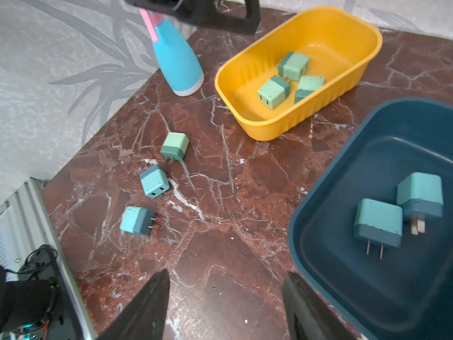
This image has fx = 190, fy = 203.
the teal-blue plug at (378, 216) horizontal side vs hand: Right
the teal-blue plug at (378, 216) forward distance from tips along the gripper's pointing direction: 11.8 centimeters
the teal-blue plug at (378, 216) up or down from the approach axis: Down
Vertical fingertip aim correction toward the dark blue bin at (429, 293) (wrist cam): Down
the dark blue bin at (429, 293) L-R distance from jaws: 22.0 centimeters to the right
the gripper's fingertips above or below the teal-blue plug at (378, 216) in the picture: Below
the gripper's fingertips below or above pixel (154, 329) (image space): Above
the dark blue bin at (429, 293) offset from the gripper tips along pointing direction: 6.8 centimeters
